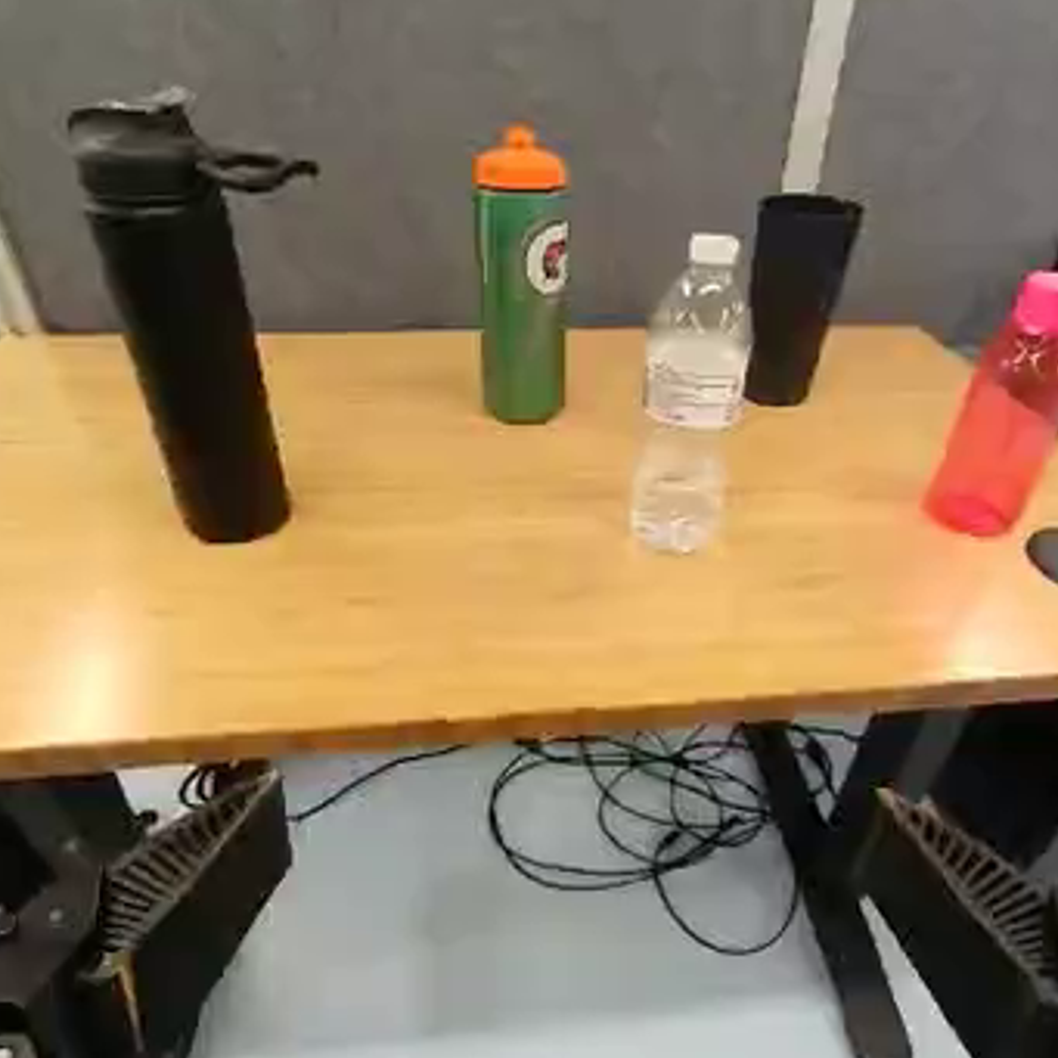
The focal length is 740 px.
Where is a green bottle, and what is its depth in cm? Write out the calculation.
Pixel: (522, 314)
Edge pixels: (479, 277), (569, 272)
Apparent span = √((569 - 479)² + (277 - 272)²) = 90 px
True span ≈ 7.4 cm
Depth = focal length × true span / apparent span = 740 × 7.4 / 90 = 60.8 cm
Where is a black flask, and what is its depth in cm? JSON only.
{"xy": [190, 361], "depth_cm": 44.0}
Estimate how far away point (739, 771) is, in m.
1.282
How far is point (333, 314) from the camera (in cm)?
86.1
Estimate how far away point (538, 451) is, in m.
0.644
